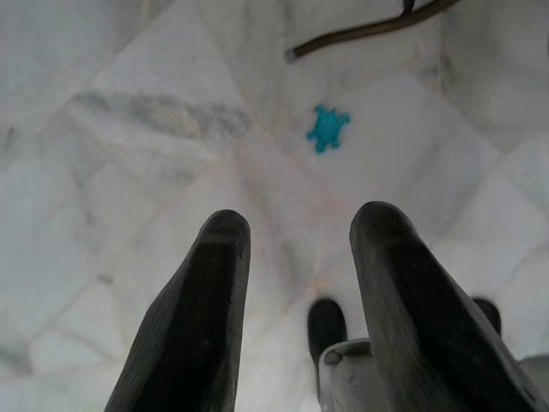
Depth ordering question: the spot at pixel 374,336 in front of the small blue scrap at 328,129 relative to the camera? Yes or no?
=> yes
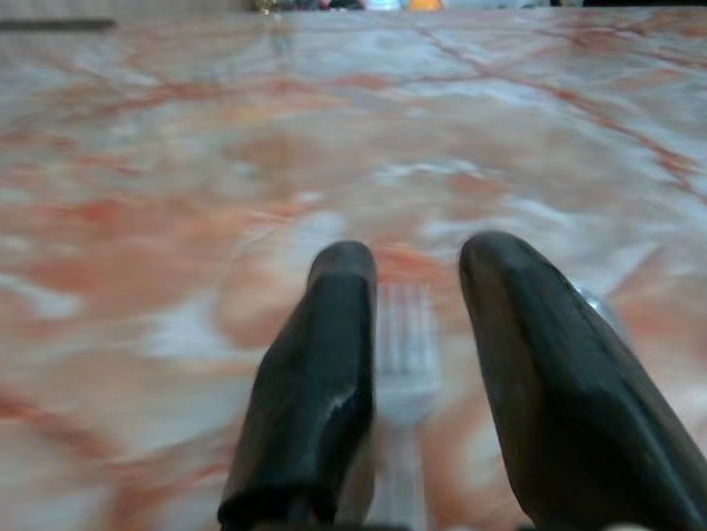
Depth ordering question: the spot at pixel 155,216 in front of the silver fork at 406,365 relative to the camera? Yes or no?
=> no
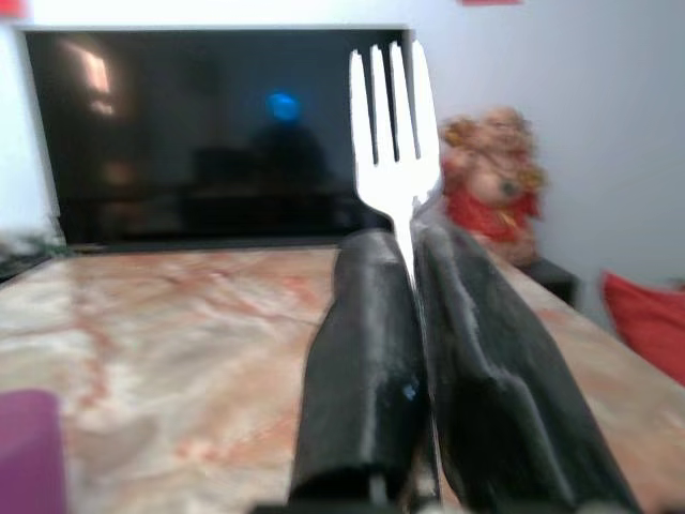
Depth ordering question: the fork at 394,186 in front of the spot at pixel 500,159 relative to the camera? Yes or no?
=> yes
